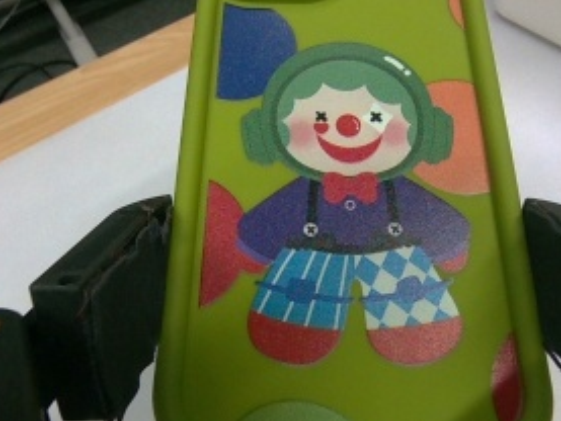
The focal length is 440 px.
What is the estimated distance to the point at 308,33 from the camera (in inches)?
4.07

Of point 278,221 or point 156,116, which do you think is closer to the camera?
point 278,221

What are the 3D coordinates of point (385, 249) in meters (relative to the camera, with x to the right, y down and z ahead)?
(0.021, 0.008, 0.085)

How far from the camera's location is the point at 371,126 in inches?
3.68

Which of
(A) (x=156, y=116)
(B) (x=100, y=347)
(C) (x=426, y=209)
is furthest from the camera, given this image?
(A) (x=156, y=116)

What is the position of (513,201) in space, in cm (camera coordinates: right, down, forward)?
(4.7, -0.2, 8.6)

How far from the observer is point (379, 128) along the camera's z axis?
0.09 m

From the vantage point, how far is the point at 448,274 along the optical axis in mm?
83

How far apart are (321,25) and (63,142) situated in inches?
9.54

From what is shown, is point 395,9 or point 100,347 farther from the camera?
point 395,9

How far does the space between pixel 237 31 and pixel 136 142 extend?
19.7 cm

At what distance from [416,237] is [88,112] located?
0.32 m

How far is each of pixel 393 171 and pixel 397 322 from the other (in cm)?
3.0

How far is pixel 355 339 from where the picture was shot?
0.08m

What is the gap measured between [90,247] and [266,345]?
0.113ft

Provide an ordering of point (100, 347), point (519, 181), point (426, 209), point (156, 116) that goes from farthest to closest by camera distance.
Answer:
point (156, 116) > point (519, 181) > point (426, 209) > point (100, 347)

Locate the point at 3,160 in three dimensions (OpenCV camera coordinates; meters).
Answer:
(-0.178, -0.032, 0.292)

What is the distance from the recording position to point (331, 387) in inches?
3.05

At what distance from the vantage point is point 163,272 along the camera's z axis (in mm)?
84

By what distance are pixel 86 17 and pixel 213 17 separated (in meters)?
1.80

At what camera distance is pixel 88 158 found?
28.1 cm

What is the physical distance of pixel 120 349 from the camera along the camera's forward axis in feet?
0.23

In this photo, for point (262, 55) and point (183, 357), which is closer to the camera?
point (183, 357)
